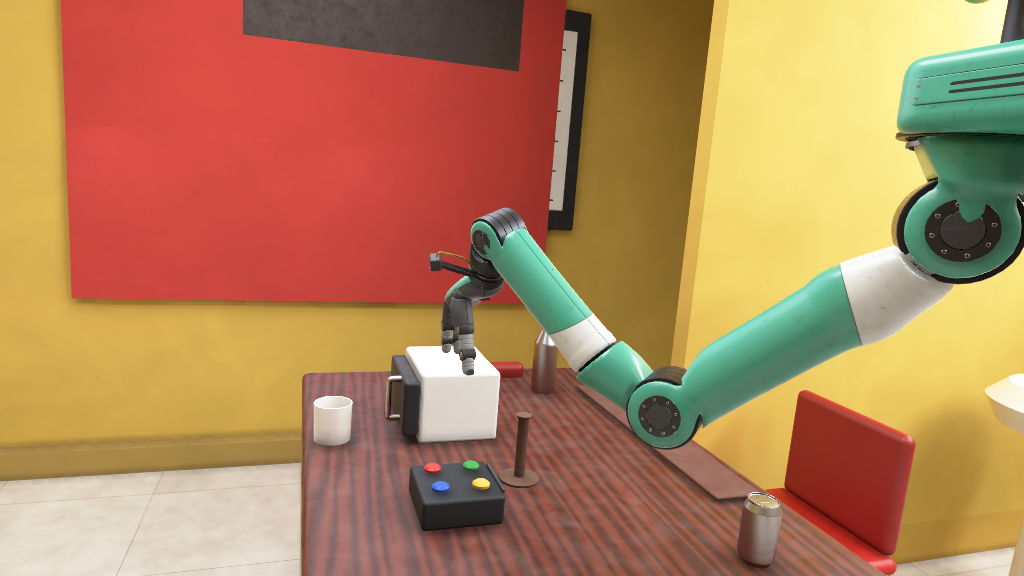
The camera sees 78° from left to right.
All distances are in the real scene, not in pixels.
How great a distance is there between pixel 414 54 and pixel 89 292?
69.88 inches

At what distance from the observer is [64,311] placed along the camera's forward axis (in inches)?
109.13

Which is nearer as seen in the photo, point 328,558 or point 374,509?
point 328,558

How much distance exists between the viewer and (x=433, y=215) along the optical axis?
10.321 ft

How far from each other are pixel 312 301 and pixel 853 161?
7.776ft

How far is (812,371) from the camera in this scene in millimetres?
2304

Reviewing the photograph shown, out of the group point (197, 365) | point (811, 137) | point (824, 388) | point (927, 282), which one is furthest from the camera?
point (197, 365)

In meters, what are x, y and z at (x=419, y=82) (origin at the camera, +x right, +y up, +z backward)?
(-0.437, 0.970, -3.013)

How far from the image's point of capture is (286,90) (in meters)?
2.844

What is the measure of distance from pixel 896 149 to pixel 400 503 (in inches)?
81.14

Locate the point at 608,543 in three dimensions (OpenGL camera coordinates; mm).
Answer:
(180, -476, -1188)

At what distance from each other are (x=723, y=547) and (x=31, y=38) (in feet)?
10.122

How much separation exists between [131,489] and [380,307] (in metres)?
1.327

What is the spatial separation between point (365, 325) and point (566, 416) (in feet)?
5.348

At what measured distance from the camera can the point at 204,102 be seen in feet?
9.036

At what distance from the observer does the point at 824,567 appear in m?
1.164

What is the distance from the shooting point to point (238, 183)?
285.2cm

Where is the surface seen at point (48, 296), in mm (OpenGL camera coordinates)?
(-1993, -37, -2744)

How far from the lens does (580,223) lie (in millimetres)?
3443

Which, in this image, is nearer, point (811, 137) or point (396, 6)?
point (811, 137)

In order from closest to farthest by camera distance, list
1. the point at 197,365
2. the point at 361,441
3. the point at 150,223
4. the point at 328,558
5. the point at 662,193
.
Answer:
the point at 328,558
the point at 361,441
the point at 150,223
the point at 197,365
the point at 662,193

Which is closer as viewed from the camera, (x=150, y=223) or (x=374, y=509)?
(x=374, y=509)

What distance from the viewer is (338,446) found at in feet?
4.975
